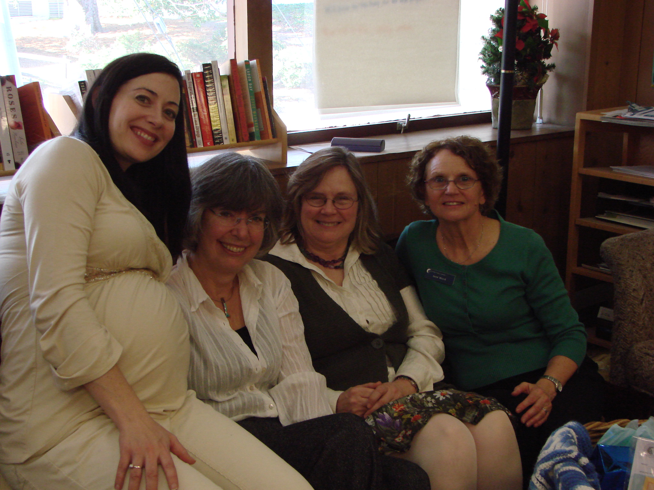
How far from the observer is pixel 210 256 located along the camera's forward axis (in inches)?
60.2

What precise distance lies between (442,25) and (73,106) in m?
1.93

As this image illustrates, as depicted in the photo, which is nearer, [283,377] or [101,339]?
[101,339]

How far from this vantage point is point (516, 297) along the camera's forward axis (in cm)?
182

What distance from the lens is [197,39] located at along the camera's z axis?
2.36m

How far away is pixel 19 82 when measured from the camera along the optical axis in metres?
2.06

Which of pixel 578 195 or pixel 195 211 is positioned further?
pixel 578 195

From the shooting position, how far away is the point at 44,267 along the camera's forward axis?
3.64ft

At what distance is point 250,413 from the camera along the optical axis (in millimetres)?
1480

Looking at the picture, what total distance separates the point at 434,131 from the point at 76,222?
2186 mm

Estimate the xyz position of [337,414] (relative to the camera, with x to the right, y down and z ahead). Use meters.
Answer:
(0.02, 0.40, 1.40)

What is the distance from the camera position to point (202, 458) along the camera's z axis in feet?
4.14

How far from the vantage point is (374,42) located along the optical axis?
2799 millimetres

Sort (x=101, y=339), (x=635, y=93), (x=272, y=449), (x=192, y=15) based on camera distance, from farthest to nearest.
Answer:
(x=635, y=93) > (x=192, y=15) > (x=272, y=449) > (x=101, y=339)

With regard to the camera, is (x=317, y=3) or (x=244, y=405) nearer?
(x=244, y=405)

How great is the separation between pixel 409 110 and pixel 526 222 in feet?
2.69

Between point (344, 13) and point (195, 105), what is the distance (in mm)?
1033

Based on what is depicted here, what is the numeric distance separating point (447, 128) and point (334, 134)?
70 centimetres

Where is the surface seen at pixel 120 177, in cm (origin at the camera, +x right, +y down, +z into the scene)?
(-46, -15, 130)

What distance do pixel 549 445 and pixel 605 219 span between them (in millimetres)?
1608

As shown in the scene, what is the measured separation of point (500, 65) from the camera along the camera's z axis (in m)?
2.89

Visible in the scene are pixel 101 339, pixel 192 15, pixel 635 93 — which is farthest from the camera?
pixel 635 93

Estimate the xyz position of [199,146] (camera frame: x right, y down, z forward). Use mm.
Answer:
(-436, -337, 2018)
